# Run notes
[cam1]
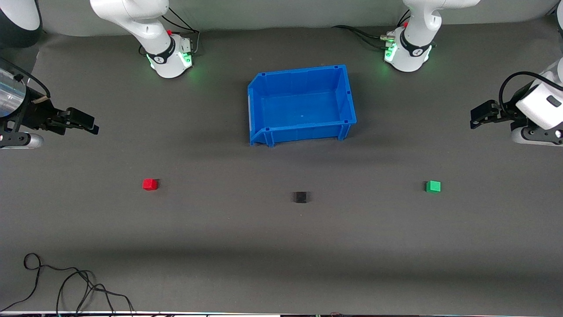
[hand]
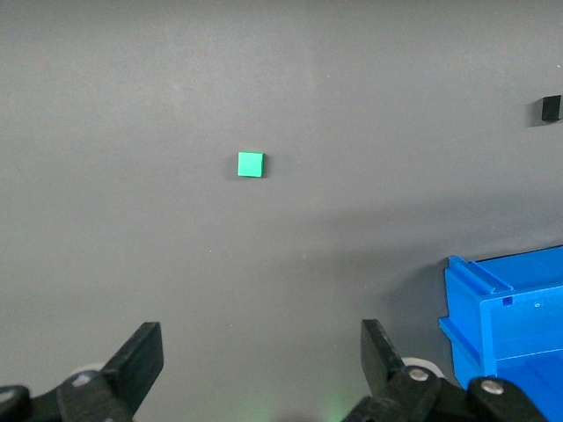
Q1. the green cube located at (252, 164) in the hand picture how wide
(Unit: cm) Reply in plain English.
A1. Just about 4.1 centimetres.

